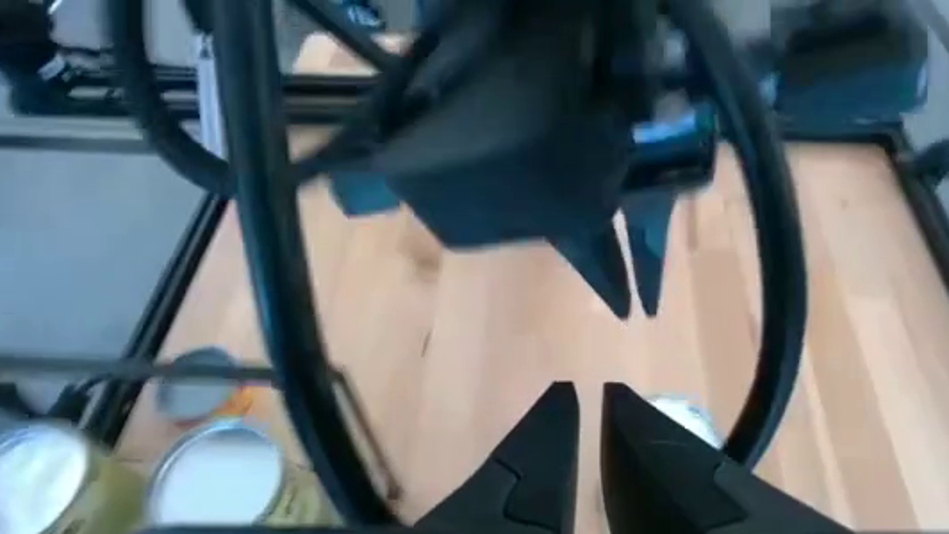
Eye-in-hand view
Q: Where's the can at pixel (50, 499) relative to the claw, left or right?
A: left
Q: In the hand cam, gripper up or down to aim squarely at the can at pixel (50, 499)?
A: down
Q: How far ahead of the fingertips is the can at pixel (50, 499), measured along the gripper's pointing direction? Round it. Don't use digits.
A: fourteen centimetres
